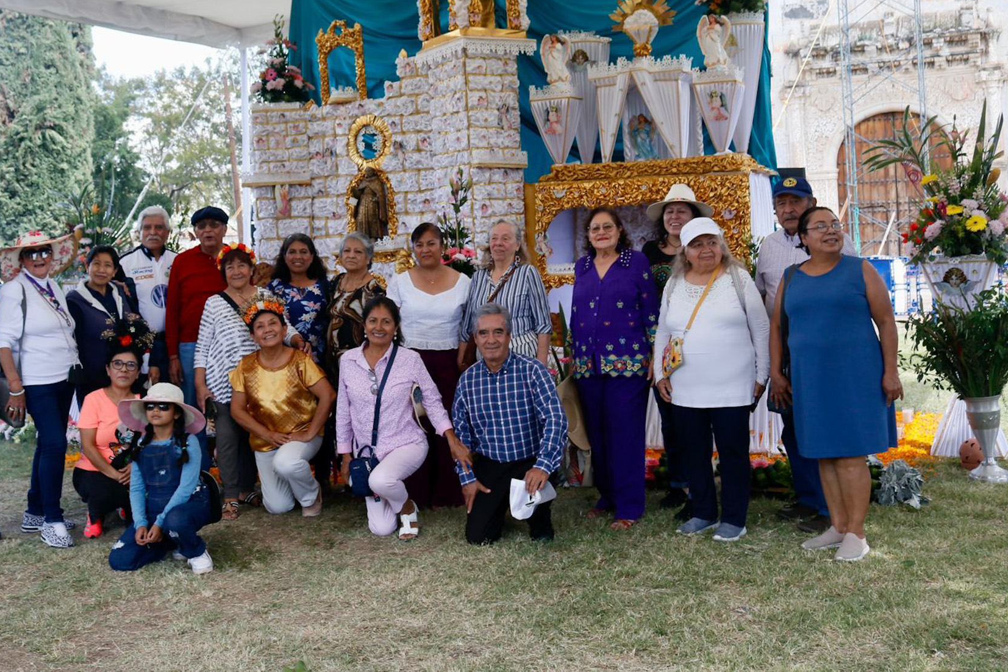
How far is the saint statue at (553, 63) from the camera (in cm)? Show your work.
Edge pixels: (554, 34), (558, 85)
Physical span ~ 35.1 cm
Span in the image = sqrt((558 - 554)**2 + (85 - 34)**2) = 51 px
Focal length ~ 990 px
Distance from the camera = focal length * physical span / span in the image = 990 * 35.1 / 51 = 681.4 cm
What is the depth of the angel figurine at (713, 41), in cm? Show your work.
Edge pixels: (712, 14), (709, 68)
Physical span ~ 35.9 cm
Span in the image = sqrt((712 - 709)**2 + (68 - 14)**2) = 54 px
Distance from the camera = focal length * physical span / span in the image = 990 * 35.9 / 54 = 658.2 cm
